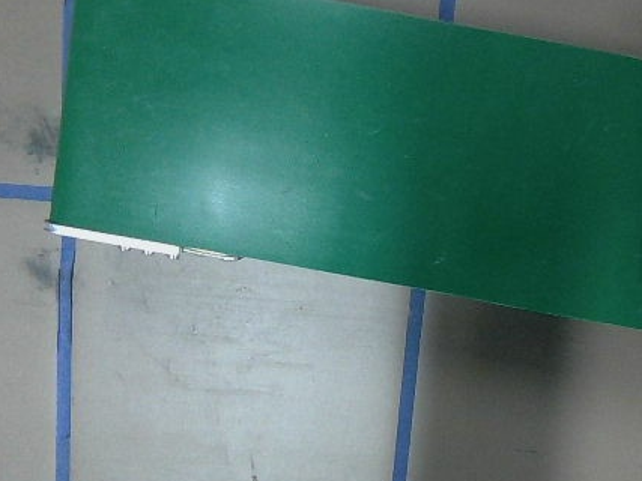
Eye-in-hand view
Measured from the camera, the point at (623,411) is 46 centimeters away.
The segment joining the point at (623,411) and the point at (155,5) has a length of 40 centimeters.
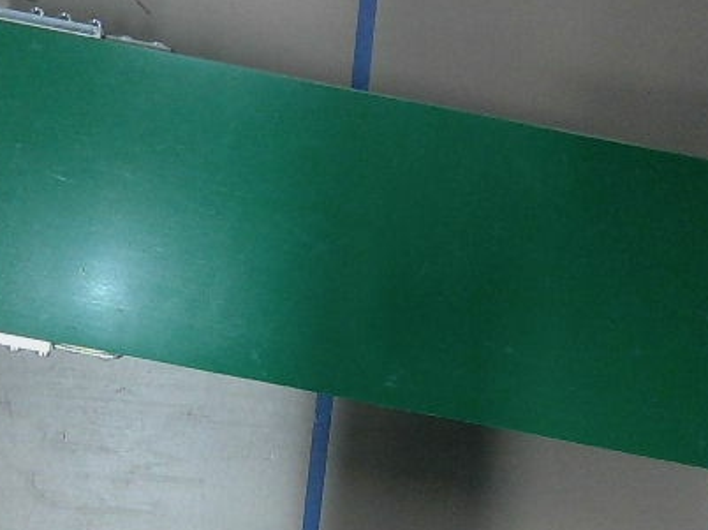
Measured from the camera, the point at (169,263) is 40 centimeters away.
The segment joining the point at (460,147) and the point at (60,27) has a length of 20 centimeters.
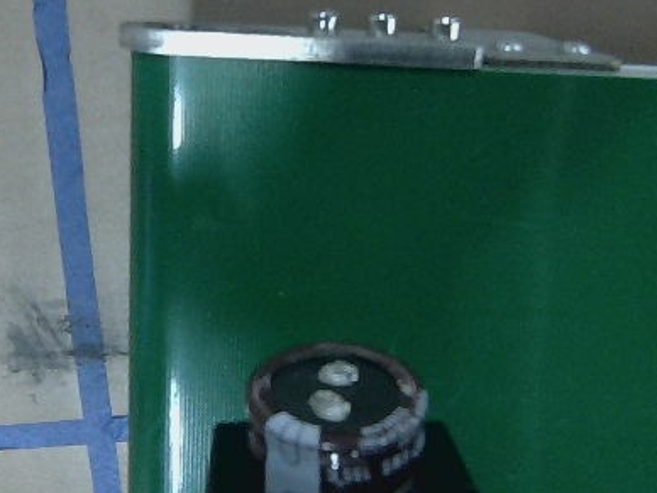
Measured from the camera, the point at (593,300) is 21 centimeters away.
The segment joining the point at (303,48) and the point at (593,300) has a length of 10 centimeters.
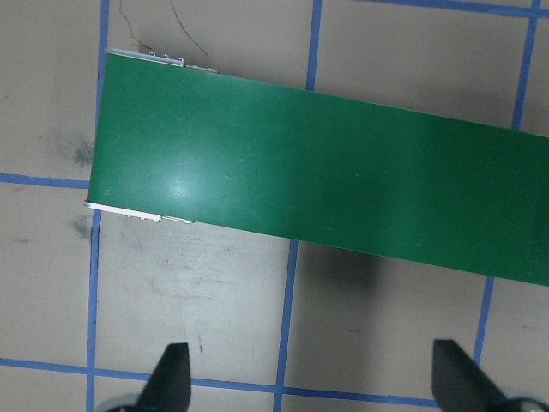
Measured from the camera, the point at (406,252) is 41 centimeters away.
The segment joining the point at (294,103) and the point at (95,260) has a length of 31 centimeters.
